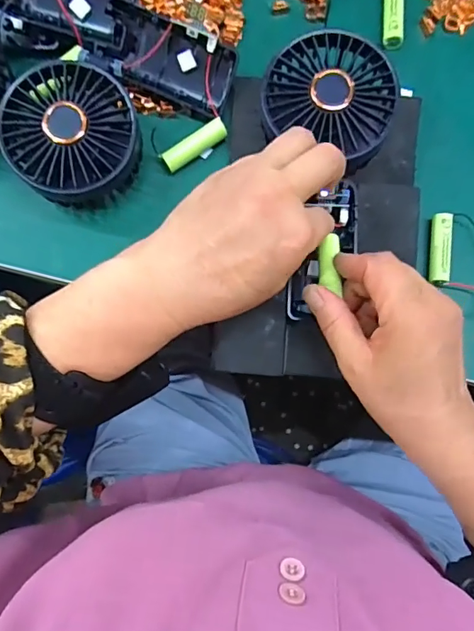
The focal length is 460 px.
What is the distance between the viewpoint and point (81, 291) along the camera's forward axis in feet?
0.800

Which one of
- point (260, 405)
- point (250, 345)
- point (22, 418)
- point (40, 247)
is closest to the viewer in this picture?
point (22, 418)

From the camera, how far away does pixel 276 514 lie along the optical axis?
0.265 m

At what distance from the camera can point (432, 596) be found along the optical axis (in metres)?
0.205

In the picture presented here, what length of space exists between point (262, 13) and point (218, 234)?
0.228 meters

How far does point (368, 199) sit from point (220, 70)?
142 millimetres

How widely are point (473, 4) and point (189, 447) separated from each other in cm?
46.3

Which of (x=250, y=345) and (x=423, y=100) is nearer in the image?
(x=250, y=345)

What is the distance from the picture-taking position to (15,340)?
9.07 inches

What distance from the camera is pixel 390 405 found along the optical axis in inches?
9.71

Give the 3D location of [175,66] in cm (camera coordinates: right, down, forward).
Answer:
(-4.3, -17.4, 34.7)

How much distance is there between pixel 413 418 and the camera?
24.4 cm

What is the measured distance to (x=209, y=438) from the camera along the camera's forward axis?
50.8 cm

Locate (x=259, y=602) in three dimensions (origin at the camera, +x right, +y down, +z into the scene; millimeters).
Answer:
(10, 130, 194)

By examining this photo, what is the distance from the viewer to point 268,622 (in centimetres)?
18.6

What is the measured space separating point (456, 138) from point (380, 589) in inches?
12.68

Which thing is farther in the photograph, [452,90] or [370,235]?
[452,90]

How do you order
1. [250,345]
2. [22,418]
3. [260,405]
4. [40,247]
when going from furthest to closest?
[260,405] > [40,247] > [250,345] > [22,418]

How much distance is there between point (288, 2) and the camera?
36.9 centimetres

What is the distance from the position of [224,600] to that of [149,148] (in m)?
0.294

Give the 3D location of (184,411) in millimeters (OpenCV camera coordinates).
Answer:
(-59, 110, 507)

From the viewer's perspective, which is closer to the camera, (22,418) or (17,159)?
(22,418)

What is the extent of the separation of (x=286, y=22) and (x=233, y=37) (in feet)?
0.140
